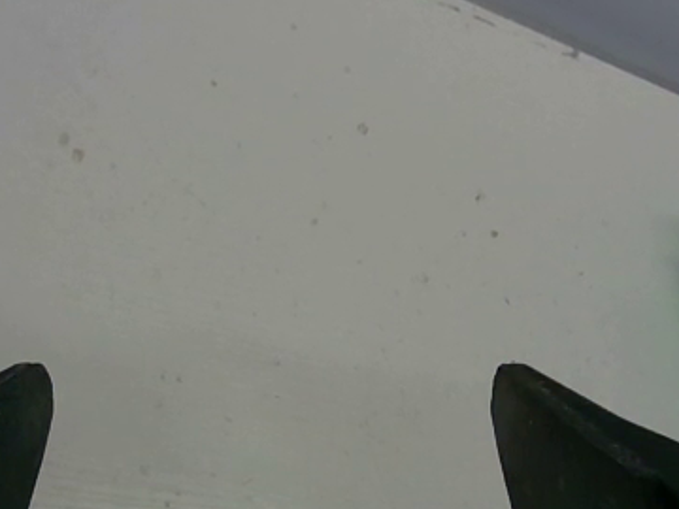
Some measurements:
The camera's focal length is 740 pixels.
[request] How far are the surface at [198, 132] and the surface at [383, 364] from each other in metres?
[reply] 0.168
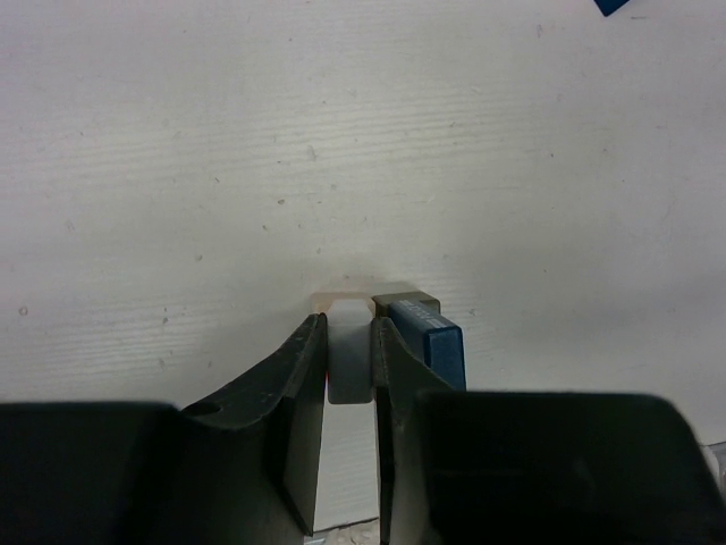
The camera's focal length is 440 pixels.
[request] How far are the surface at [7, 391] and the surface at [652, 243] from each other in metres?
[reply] 0.365
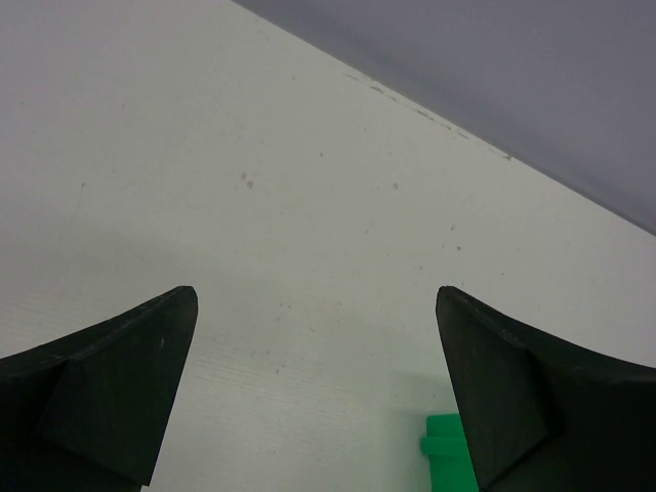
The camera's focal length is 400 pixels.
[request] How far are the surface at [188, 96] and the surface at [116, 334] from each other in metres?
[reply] 0.377
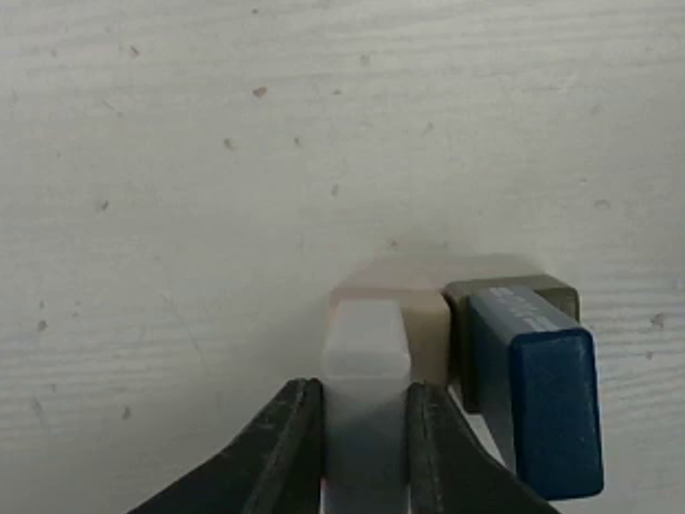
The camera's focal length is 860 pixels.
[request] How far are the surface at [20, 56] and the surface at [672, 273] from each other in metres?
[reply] 0.180
